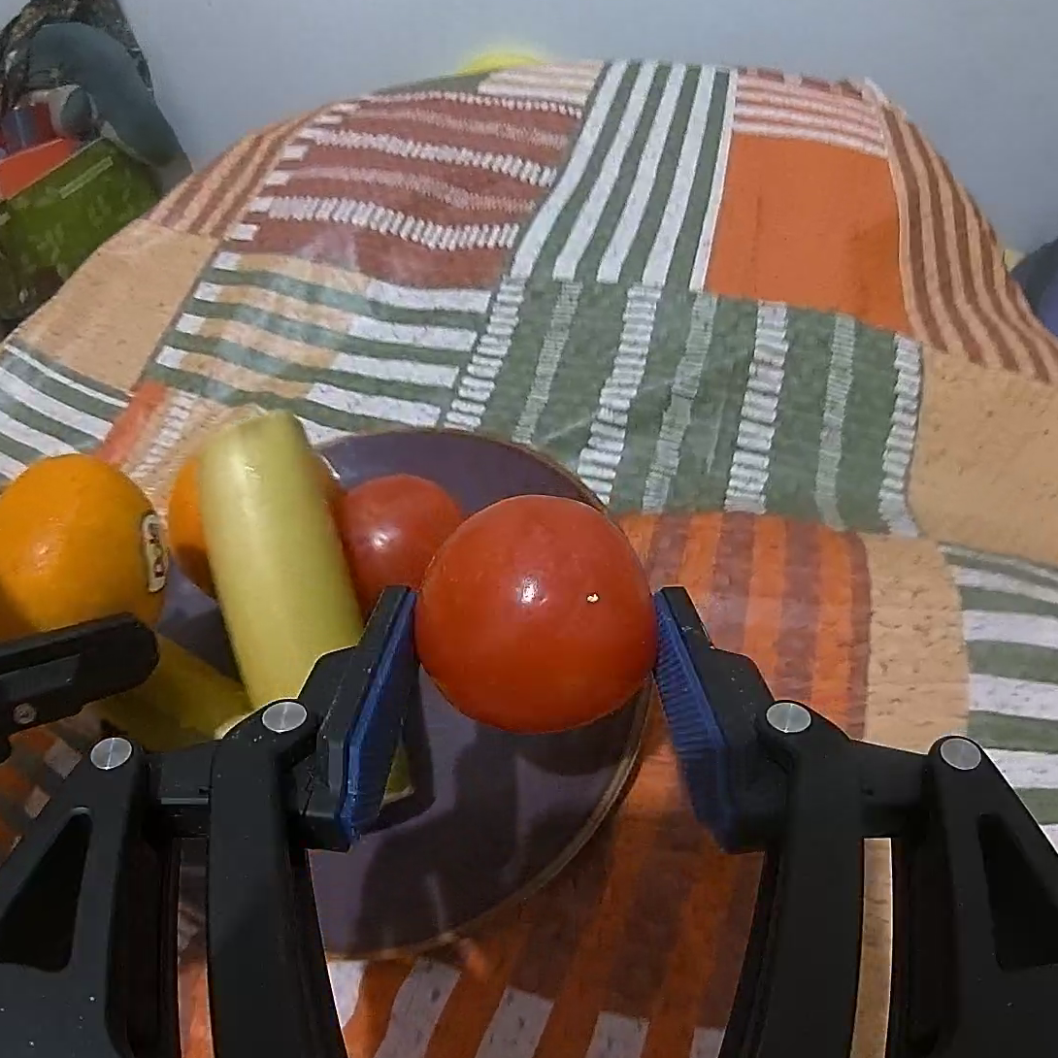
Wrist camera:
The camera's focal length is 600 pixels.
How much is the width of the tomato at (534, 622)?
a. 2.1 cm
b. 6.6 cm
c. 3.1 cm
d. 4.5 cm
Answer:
d. 4.5 cm
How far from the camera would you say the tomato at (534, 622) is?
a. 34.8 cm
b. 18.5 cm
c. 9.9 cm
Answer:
c. 9.9 cm
